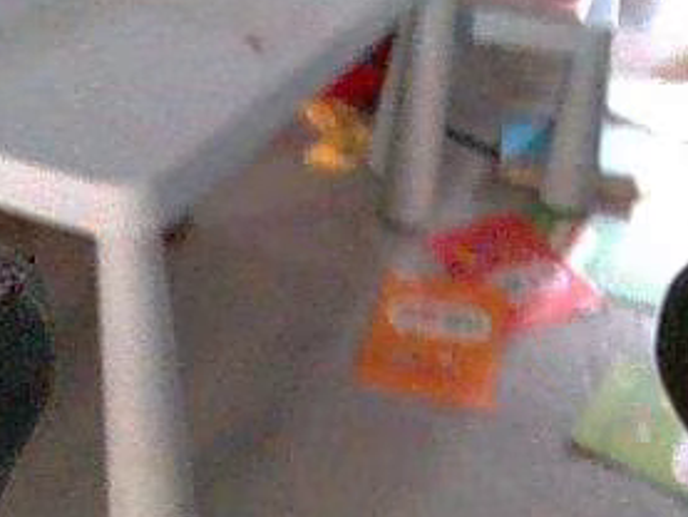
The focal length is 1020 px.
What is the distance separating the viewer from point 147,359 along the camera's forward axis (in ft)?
2.431

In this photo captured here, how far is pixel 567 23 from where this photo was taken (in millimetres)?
1235

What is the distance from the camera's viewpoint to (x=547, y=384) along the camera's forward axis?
3.653ft

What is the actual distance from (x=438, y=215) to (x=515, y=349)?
0.831ft

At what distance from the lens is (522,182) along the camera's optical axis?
54.97 inches

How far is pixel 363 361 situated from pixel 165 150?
0.496 meters

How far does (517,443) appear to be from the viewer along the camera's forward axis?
3.442ft

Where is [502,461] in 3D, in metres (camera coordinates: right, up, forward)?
(0.160, -0.206, 1.031)

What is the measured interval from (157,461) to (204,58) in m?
0.321

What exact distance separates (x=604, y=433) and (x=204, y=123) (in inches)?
22.82

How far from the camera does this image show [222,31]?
0.837 meters

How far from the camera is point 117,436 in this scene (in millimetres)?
778

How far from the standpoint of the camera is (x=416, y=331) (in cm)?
116.6

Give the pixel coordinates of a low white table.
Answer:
[95,58]

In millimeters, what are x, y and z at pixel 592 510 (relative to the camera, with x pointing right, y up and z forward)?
(241, -246, 991)
